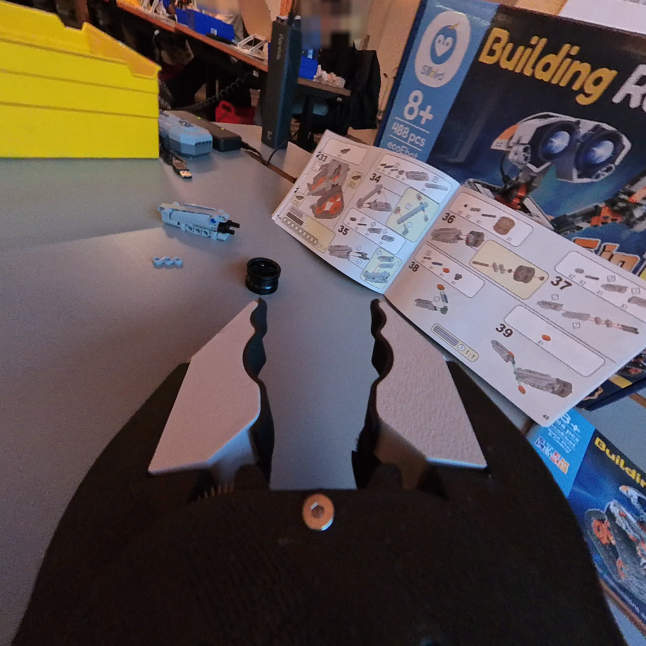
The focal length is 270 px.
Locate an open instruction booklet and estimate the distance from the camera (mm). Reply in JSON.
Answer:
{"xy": [454, 279], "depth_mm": 250}

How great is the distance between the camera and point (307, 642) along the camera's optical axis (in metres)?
0.037

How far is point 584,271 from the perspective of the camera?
8.15 inches

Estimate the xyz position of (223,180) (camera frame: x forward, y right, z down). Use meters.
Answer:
(0.395, -0.145, -0.208)

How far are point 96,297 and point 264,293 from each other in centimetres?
12.3

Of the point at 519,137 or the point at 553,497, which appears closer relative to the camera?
the point at 553,497

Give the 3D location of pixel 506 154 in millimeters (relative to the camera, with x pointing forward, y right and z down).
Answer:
(221, 149, -137)

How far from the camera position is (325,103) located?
2280 millimetres

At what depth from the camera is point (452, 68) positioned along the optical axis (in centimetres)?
22.3

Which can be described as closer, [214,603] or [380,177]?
[214,603]

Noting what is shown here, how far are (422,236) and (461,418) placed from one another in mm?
237

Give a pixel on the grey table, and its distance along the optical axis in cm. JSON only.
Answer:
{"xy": [87, 332], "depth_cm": 17.8}

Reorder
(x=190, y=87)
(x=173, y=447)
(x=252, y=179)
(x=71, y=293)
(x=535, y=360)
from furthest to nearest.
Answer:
(x=190, y=87) > (x=252, y=179) > (x=535, y=360) > (x=71, y=293) > (x=173, y=447)

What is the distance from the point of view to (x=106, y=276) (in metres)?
0.215

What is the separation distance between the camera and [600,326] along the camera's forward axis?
20.5 centimetres

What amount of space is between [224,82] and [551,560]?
3303 mm

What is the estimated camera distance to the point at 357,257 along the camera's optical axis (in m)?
0.284

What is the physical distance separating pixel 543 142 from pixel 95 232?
0.378 metres

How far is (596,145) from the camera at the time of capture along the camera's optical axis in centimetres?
18.6
